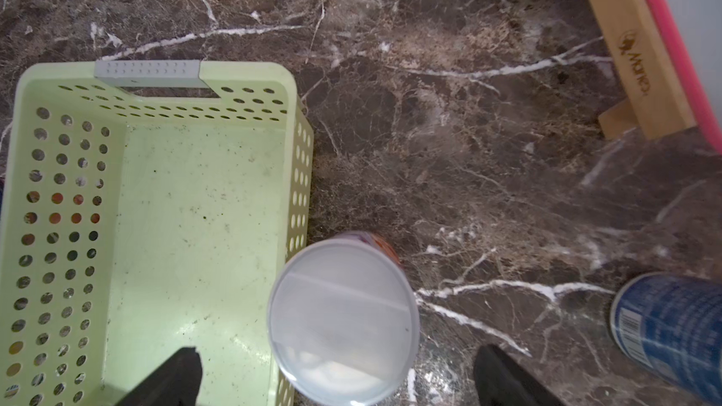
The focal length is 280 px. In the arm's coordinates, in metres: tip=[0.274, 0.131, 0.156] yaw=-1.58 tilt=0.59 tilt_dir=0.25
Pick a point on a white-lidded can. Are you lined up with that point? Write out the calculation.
White-lidded can: pixel (344, 321)
Going straight down, the gripper lands at: (345, 338)
Gap right in the image ≈ -0.001 m
Gap up in the image ≈ 0.007 m
Image right, in the arm's axes = (cos(yaw), sin(yaw)) = (cos(-1.58), sin(-1.58)) = (-0.009, -1.000)
Image up, in the arm's axes = (-sin(yaw), cos(yaw)) = (1.000, -0.009)
Move = gap right × image right + gap up × image up = -0.001 × (-0.009, -1.000) + 0.007 × (1.000, -0.009) = (0.007, 0.001) m
New position = tip + move = (0.274, 0.131) + (0.007, 0.001) = (0.281, 0.132) m
Length of the move = √(0.007² + 0.001²) = 0.007 m
Lined up (within 0.02 m)? 0.007 < 0.02, so yes
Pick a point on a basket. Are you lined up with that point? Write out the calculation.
Basket: pixel (63, 254)
Going straight down, the gripper lands at: (345, 338)
Gap right in the image ≈ -0.237 m
Gap up in the image ≈ 0.022 m
Image right, in the arm's axes = (cos(yaw), sin(yaw)) = (cos(-1.58), sin(-1.58)) = (-0.009, -1.000)
Image up, in the arm's axes = (-sin(yaw), cos(yaw)) = (1.000, -0.009)
Move = gap right × image right + gap up × image up = -0.237 × (-0.009, -1.000) + 0.022 × (1.000, -0.009) = (0.024, 0.237) m
New position = tip + move = (0.274, 0.131) + (0.024, 0.237) = (0.298, 0.368) m
Length of the move = √(0.024² + 0.237²) = 0.238 m
Lined up (within 0.02 m)? 0.238 ≥ 0.02, so no
